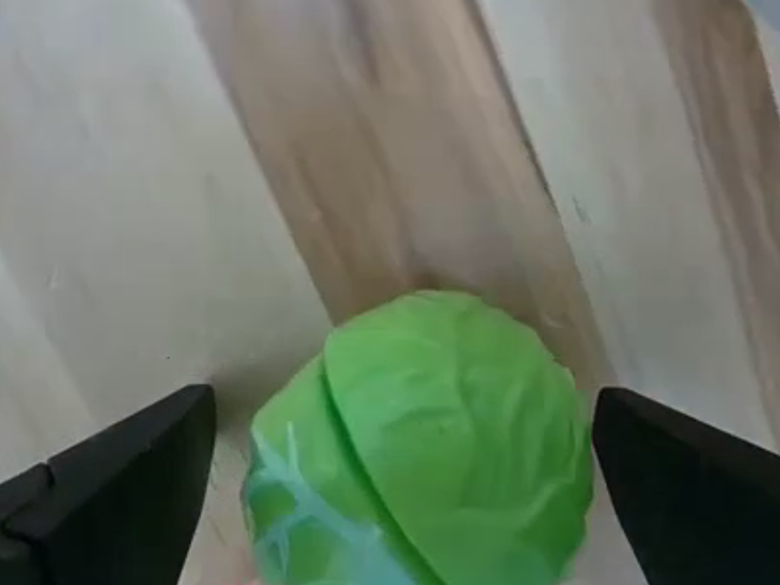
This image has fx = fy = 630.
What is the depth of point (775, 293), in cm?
11.5
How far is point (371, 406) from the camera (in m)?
0.085
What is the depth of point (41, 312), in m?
0.101
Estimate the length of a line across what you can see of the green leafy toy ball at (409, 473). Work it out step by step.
True span ≈ 5.0 cm
Edge pixels: (250, 473), (591, 473)
Span in the image = 591 − 250 = 341 px
